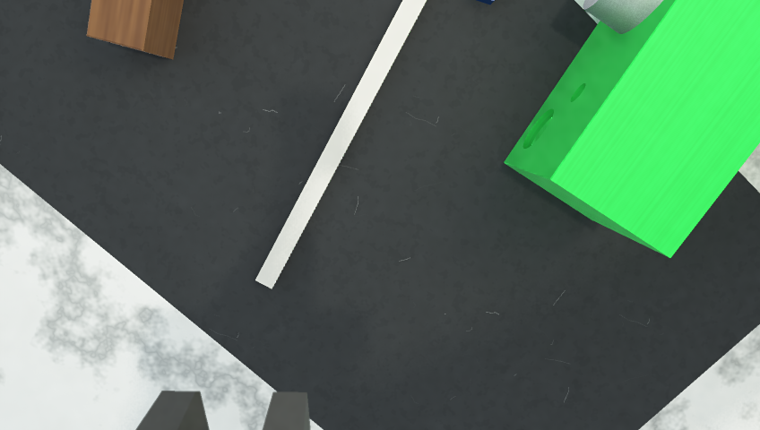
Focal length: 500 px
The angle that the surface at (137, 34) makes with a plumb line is 90 degrees.
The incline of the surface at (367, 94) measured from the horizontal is 0 degrees.
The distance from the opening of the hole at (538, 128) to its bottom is 0.005 meters.
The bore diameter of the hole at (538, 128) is 0.027 meters.
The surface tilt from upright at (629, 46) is 0 degrees.
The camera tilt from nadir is 11 degrees.
